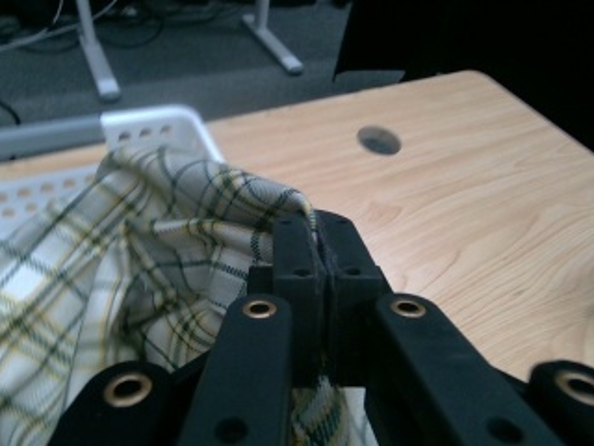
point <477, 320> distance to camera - 32.5 cm.
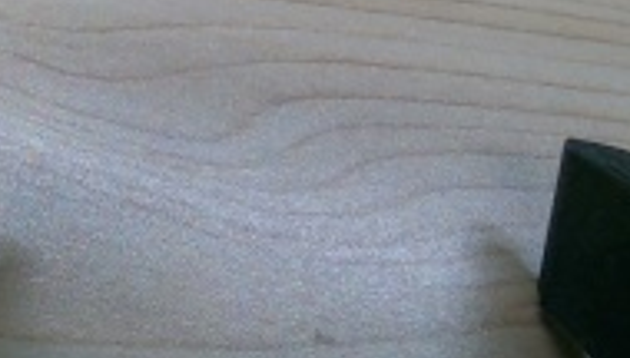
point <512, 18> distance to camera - 13.2 cm.
